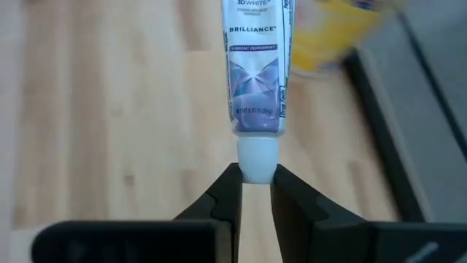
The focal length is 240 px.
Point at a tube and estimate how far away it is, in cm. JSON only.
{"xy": [257, 19], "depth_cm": 9.3}
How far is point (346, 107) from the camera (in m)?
0.320
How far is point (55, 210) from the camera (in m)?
0.221
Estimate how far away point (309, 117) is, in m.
0.304
